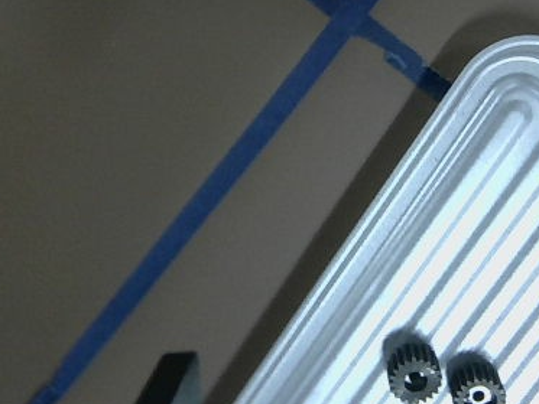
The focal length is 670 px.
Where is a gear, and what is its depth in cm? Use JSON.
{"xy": [412, 368], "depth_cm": 26.6}
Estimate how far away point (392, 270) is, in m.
0.272
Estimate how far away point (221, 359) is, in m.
0.281
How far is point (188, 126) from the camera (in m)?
0.263
